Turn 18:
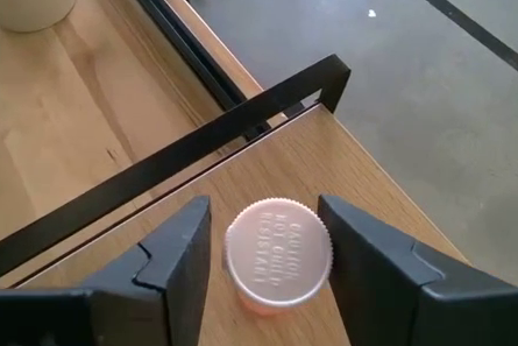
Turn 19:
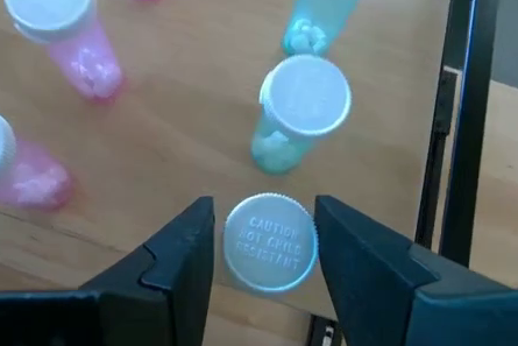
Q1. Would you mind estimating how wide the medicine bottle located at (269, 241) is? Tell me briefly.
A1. roughly 2.5 cm

